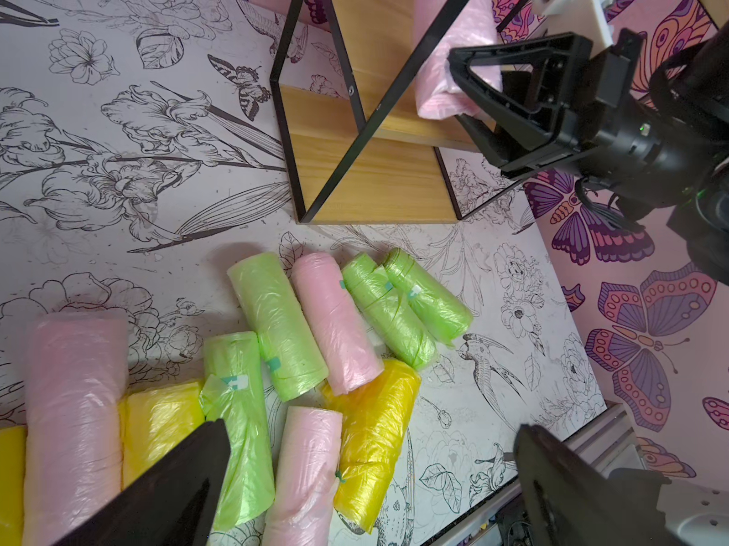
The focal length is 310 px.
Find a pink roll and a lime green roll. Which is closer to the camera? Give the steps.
Pink roll: at (335, 321), depth: about 31.8 cm
Lime green roll: at (444, 315), depth: about 39.7 cm
Compare the depths: 31.8 < 39.7
Answer: pink roll
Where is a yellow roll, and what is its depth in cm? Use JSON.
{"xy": [374, 408], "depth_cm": 31.1}
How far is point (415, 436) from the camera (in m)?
0.370
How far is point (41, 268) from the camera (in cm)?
25.2
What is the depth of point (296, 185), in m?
0.390
